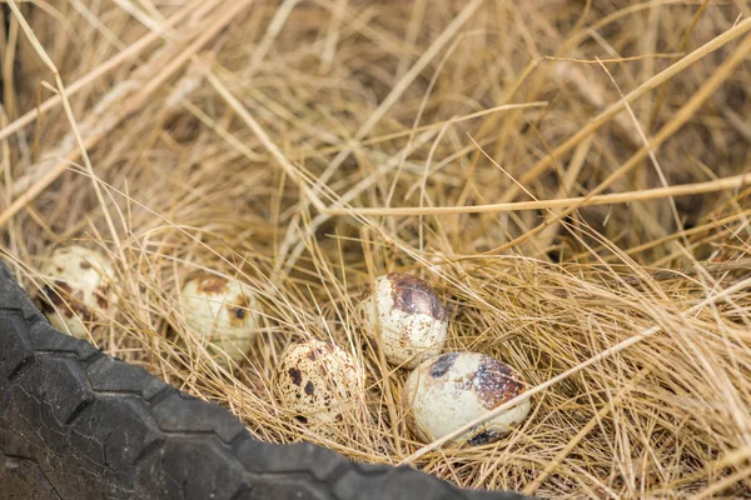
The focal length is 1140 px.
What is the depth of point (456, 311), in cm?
32.7
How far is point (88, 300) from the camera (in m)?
0.334
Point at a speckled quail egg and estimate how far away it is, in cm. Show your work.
Location: (462, 398)
Edges: (402, 398), (528, 399)
Apparent size = √((528 − 402)² + (399 − 398)²) = 126 px
Real size ≈ 3.2 cm
Depth = focal length × real size / apparent size = 1140 × 3.2 / 126 = 29.0 cm
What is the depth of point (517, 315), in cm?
31.0
